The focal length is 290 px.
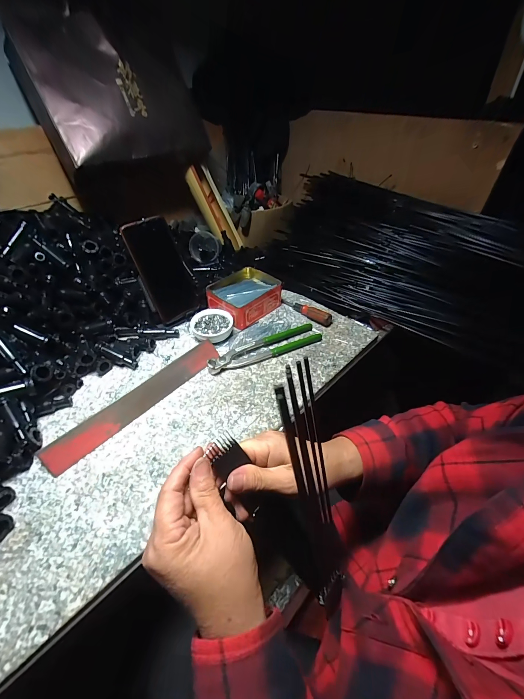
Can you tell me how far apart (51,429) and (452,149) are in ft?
2.635

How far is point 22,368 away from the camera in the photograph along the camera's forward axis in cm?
38.3

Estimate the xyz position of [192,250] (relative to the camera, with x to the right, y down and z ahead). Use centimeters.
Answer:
(-16.1, -22.7, 67.0)

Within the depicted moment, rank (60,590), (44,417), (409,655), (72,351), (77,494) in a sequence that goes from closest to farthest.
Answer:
(409,655) → (60,590) → (77,494) → (44,417) → (72,351)

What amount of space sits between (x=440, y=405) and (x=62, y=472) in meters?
0.466

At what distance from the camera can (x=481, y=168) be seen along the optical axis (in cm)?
55.5

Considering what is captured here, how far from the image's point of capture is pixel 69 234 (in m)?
0.485

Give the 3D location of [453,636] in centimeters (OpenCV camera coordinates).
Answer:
(12.0, 17.9, 18.1)

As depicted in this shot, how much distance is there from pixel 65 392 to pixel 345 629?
42.6cm

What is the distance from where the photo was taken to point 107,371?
456 mm

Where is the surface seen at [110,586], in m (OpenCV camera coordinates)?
(-0.140, 0.217, 0.267)

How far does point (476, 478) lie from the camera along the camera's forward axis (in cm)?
22.4

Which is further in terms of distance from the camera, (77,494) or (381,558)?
(77,494)

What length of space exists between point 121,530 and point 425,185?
30.28 inches

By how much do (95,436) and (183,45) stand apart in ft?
2.771

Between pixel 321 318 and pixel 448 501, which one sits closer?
pixel 448 501

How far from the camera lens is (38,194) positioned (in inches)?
22.50

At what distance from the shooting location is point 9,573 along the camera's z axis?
0.895 feet

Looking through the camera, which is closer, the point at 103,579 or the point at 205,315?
the point at 103,579

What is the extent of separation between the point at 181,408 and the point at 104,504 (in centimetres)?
13.9

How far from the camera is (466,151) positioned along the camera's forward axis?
1.751 feet

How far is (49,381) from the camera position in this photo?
0.391 m

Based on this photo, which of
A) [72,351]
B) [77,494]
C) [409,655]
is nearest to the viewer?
[409,655]
